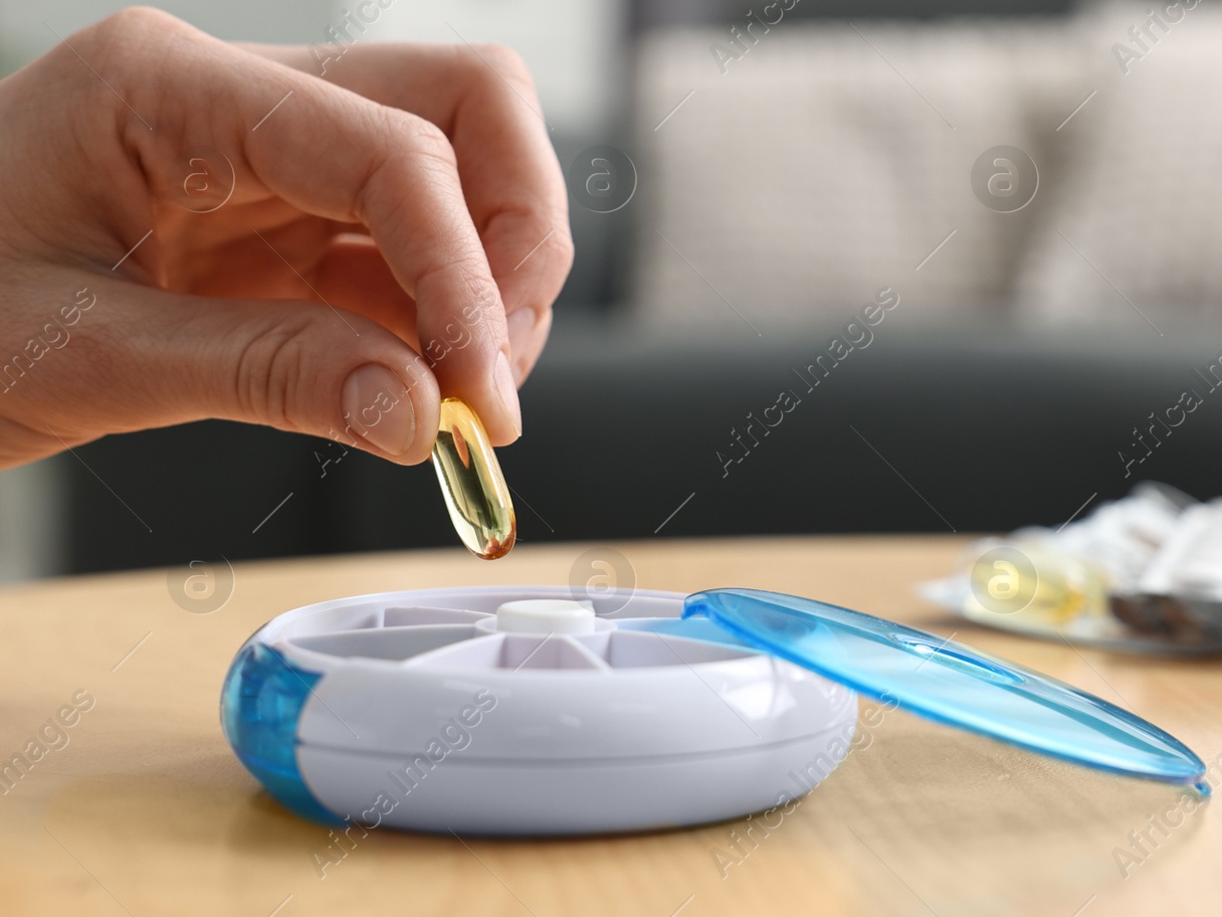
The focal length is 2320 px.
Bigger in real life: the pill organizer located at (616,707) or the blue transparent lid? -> It's the pill organizer.
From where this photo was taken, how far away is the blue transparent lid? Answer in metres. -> Its depth is about 0.334 meters.
